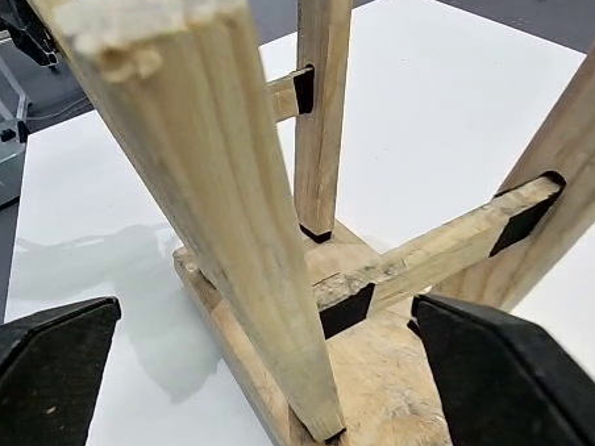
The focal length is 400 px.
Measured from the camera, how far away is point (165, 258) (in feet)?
1.248

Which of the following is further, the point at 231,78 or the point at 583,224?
the point at 583,224

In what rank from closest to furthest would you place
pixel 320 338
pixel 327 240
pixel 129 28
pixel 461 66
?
pixel 129 28 → pixel 320 338 → pixel 327 240 → pixel 461 66

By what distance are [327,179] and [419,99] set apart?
0.288 meters

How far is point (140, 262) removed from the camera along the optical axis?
385mm

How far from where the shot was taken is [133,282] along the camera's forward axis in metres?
0.365

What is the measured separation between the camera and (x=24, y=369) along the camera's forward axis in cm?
5.9

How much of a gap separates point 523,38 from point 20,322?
637 millimetres

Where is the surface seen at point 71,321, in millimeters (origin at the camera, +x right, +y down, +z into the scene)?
(-45, 19, 75)

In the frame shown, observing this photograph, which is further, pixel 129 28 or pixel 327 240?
pixel 327 240

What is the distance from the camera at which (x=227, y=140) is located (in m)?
0.066

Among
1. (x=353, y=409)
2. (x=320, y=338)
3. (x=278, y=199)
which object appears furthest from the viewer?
(x=353, y=409)

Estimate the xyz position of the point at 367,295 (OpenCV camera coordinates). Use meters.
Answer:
(0.022, 0.022, 0.123)

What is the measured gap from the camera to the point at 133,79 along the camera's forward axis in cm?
5.4

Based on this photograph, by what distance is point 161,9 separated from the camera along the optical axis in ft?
0.186

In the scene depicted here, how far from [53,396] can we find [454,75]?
0.559 m

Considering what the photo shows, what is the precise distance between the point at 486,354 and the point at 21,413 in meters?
0.078

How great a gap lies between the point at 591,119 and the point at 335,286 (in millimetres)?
95

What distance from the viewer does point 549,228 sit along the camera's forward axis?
0.508ft

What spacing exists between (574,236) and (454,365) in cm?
9.8

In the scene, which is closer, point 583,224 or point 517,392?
point 517,392

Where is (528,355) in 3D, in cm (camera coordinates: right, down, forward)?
(3.6, 2.1, 6.3)

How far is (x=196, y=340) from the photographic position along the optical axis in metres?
0.302
